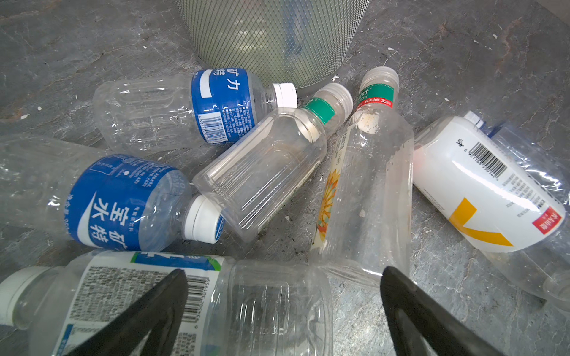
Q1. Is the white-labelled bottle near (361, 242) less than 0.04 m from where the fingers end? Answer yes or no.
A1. no

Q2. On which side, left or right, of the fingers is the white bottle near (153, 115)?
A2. Left.

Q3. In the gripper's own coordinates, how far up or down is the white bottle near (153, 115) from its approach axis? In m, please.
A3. Move 0.052 m up.

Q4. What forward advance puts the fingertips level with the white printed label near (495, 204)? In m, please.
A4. Estimated 0.062 m.

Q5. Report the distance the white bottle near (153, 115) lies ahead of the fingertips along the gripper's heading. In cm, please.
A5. Something like 9.7 cm.

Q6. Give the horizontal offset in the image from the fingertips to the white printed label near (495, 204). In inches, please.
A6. It's 6.5 in to the right.

